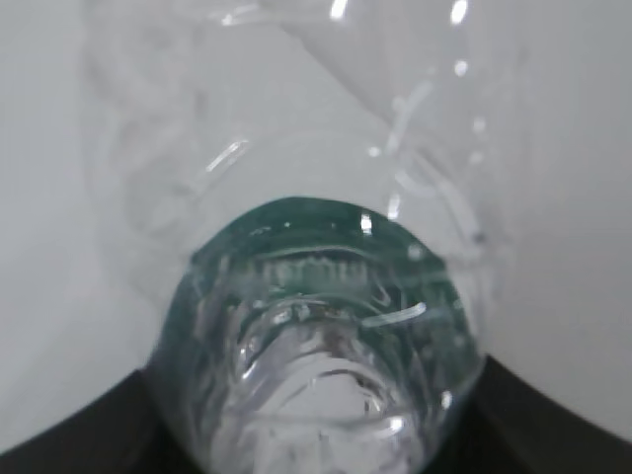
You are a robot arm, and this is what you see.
Q1. What's the depth to the point at column 87, row 256 in inches? Format: JSON
A1. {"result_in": 11.4}

Q2. What's the depth to the point at column 36, row 399 in inches? Format: JSON
A2. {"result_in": 9.5}

Q3. What's the depth to the point at column 56, row 130 in inches? Format: JSON
A3. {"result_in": 12.4}

Q4. What's the depth to the point at column 547, row 257 in inches? Format: JSON
A4. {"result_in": 11.4}

Q5. What's the depth to the point at column 46, row 148 in inches? Format: JSON
A5. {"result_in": 12.0}

Q6. What's the depth to the point at column 4, row 147 in inches? Format: JSON
A6. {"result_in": 11.5}

